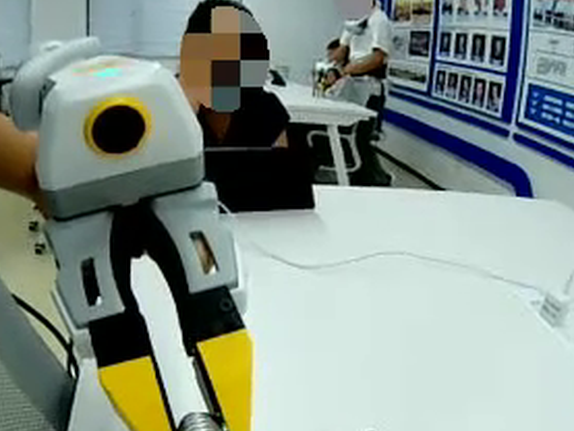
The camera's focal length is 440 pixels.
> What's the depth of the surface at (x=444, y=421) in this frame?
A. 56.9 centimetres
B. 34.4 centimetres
B. 34.4 centimetres
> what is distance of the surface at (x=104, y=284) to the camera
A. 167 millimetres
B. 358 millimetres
A. 167 millimetres
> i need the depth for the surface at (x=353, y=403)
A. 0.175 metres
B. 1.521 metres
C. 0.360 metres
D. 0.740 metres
C. 0.360 metres
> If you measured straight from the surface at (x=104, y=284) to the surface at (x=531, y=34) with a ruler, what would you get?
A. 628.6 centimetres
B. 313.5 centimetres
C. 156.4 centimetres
B. 313.5 centimetres
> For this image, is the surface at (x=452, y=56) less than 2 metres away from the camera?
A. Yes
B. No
B. No
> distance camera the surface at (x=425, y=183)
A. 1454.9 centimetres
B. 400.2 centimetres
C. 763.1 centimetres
B. 400.2 centimetres
